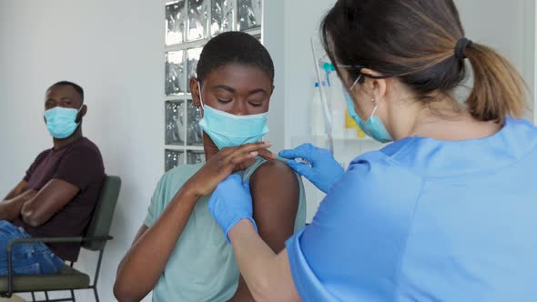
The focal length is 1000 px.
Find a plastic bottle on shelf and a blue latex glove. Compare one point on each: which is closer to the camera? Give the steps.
Plastic bottle on shelf: at (317, 114), depth: about 324.8 cm
Blue latex glove: at (231, 203), depth: about 206.0 cm
Compare the depths: 206.0 < 324.8
Closer to the camera: blue latex glove
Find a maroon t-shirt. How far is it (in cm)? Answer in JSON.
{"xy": [75, 174], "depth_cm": 388.1}
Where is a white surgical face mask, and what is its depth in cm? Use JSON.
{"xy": [232, 126], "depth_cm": 225.3}
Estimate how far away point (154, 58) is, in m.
4.023
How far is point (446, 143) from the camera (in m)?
1.808
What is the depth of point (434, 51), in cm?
184.0
